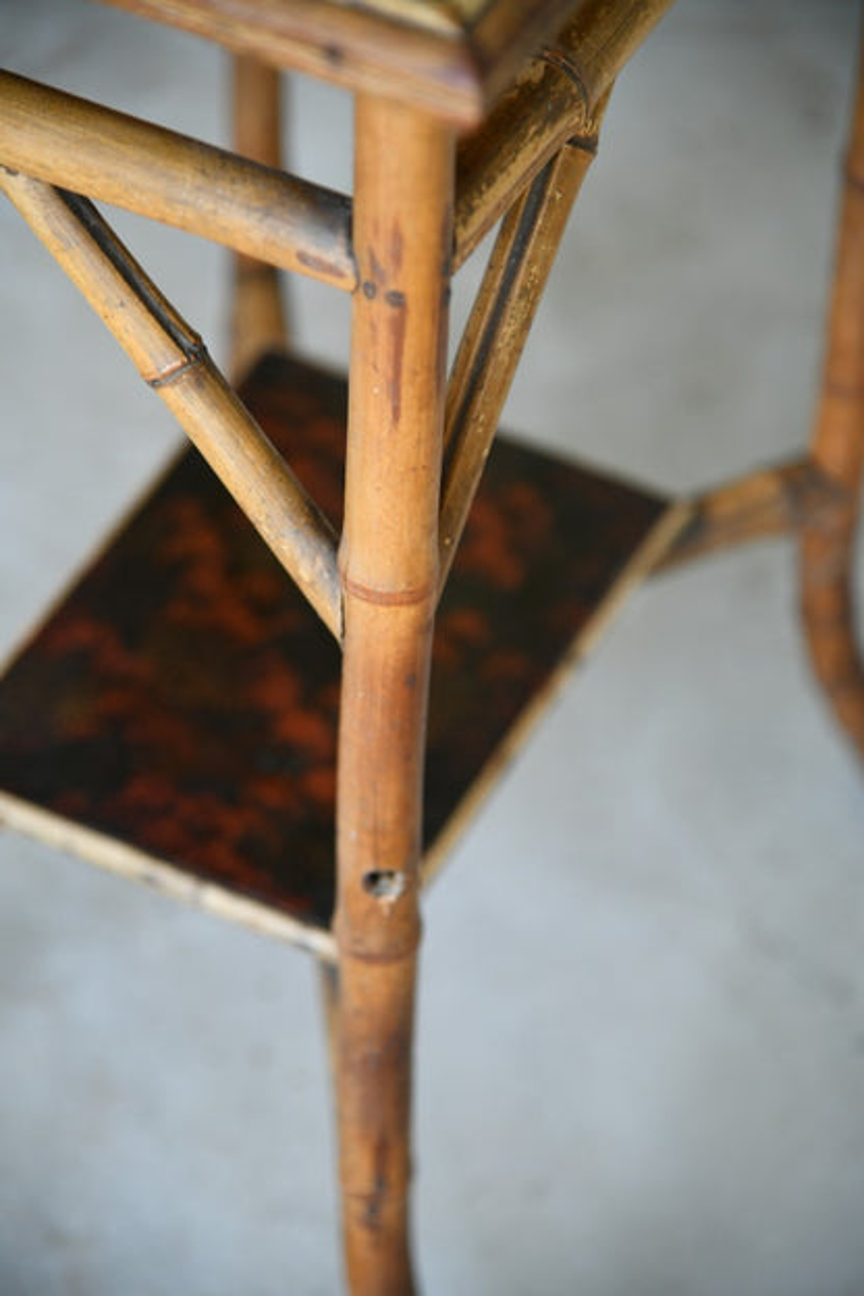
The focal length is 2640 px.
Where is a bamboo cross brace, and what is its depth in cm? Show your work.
Position in the image: (501, 331)
Edge pixels: (439, 588), (563, 148)
Span in pixels = √((563 - 439)² + (588 - 148)²) = 457 px
Real span ≈ 15.3 cm
Distance = focal length · real span / span in pixels = 2640 · 15.3 / 457 = 88.4 cm
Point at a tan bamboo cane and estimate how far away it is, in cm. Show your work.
Position in the image: (385, 661)
Edge pixels: (368, 1292), (401, 113)
Span in pixels = √((401 - 368)² + (1292 - 113)²) = 1179 px
Real span ≈ 39.5 cm
Distance = focal length · real span / span in pixels = 2640 · 39.5 / 1179 = 88.4 cm
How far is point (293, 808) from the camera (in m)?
1.116
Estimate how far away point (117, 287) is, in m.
0.855
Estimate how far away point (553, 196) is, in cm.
88.6
